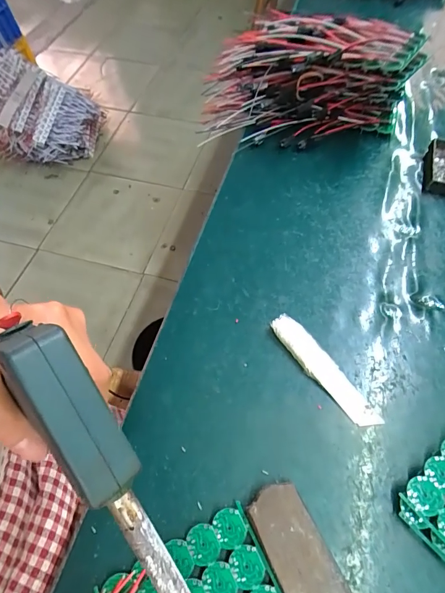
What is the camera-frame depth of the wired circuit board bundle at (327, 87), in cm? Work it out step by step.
Edges: (208, 74), (404, 89)
Physical size across the line of sight ~ 21.3 cm
Size in pixels = sqrt((404 - 208)**2 + (89 - 74)**2) = 197 px
Focal length ~ 360 px
Depth = focal length * physical size / size in pixels = 360 * 21.3 / 197 = 38.9 cm
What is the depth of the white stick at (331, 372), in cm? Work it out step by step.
Edges: (276, 317), (374, 426)
Physical size across the line of sight ~ 11.2 cm
Size in pixels = sqrt((374 - 276)**2 + (426 - 317)**2) = 147 px
Depth = focal length * physical size / size in pixels = 360 * 11.2 / 147 = 27.4 cm
